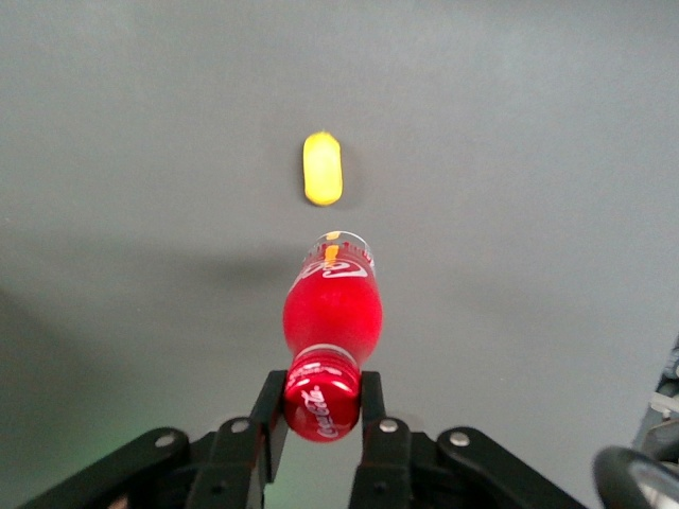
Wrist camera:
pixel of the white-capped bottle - Can't see any white-capped bottle
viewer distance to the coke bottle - 173mm
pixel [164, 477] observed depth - 98mm
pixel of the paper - Not in view
